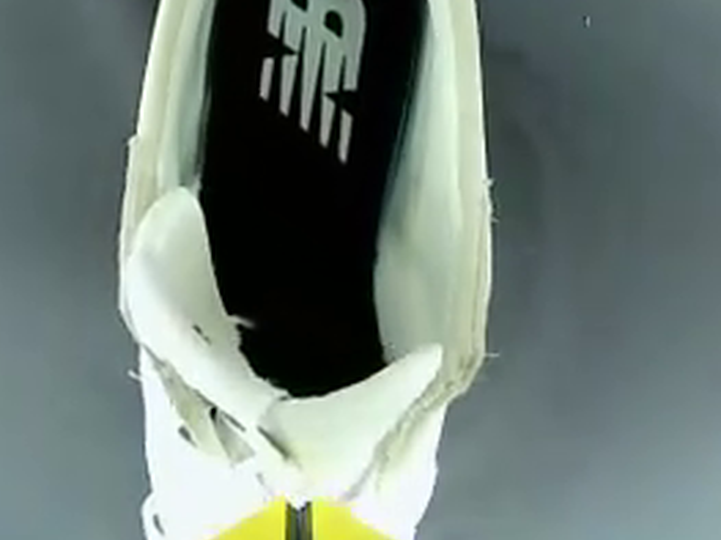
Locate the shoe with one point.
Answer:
[448,198]

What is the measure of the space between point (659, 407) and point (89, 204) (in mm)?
262

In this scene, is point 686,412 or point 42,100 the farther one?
point 686,412

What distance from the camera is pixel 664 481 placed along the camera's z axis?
0.822ft

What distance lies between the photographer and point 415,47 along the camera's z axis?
0.161 m

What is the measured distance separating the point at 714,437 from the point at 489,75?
209mm

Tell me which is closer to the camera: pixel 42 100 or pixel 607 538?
pixel 42 100

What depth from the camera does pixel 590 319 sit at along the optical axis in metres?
0.227

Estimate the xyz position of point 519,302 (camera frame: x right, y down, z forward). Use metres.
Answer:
(0.063, 0.013, 0.223)

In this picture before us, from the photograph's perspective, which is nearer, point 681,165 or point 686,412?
point 681,165

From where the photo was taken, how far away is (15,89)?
0.627 ft

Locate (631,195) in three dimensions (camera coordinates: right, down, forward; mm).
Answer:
(111, -30, 216)

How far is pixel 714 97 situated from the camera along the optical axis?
0.687 feet

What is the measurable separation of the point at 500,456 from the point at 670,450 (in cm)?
9.3

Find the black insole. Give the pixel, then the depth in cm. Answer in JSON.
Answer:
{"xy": [302, 198], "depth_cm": 17.4}

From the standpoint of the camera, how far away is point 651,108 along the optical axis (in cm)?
20.9

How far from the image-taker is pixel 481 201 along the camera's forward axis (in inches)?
4.89

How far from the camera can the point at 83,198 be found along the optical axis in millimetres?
203

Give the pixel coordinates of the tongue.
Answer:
(302, 431)

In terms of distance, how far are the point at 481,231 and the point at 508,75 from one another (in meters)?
0.106
